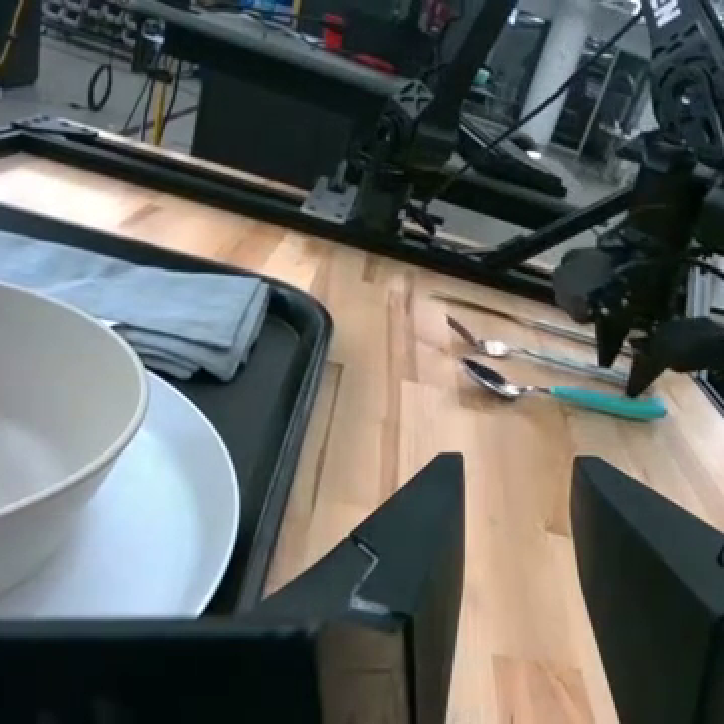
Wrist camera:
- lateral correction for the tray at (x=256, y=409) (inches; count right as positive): -5.2
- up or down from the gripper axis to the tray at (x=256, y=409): down
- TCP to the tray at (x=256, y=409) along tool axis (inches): 10.0
